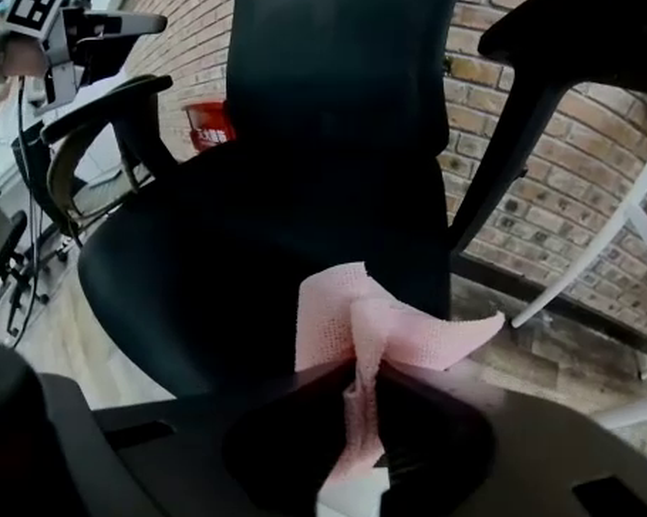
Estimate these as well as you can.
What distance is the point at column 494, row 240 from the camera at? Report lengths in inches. About 19.4 in
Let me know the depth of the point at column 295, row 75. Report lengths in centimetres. About 31.9 cm
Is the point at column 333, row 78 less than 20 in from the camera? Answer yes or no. Yes
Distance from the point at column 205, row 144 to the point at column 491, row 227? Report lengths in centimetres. About 98.4 cm
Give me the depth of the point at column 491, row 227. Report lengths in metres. About 0.476 m
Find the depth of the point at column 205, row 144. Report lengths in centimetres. About 69.8 cm
